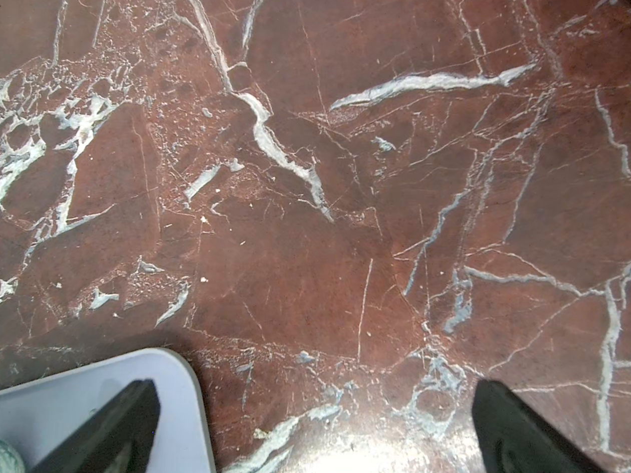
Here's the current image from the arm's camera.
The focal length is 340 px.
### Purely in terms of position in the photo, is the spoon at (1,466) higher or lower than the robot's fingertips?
Lower

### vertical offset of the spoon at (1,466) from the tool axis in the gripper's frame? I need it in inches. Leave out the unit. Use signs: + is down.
7

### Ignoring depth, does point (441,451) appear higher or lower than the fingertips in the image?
Lower

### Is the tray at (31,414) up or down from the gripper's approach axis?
down

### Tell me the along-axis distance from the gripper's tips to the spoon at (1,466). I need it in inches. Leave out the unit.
3

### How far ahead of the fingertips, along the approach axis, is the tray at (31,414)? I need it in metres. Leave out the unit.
0.10

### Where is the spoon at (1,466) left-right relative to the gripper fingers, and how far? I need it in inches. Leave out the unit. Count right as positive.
-9

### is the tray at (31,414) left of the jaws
Yes

